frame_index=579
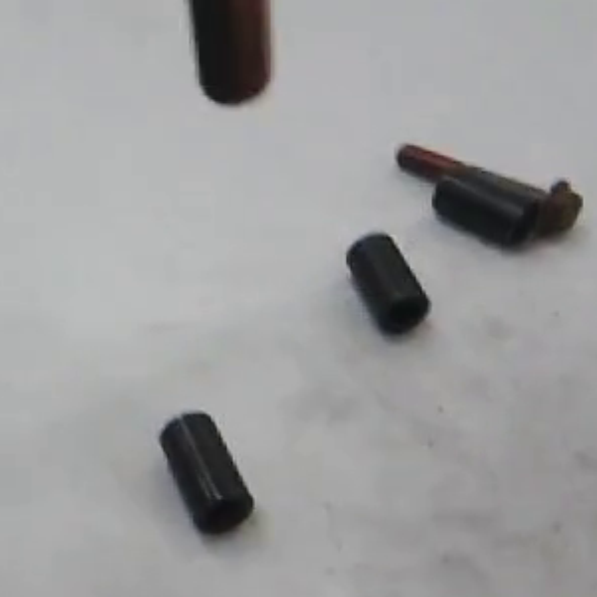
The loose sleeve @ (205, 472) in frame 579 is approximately 0.7 inches in width.
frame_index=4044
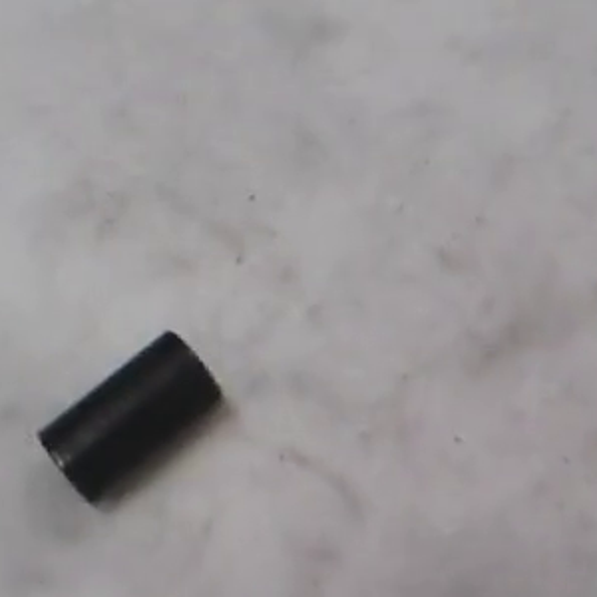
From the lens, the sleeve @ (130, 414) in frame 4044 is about 7.3 inches away.
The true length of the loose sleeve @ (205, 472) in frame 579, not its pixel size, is 1.5 inches.
